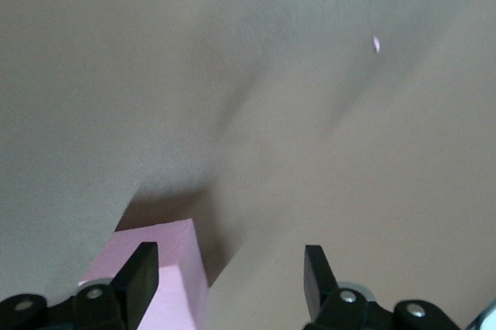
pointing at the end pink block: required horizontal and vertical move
Left 3.9 cm, then down 5.5 cm.

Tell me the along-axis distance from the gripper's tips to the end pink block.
4.0 cm.

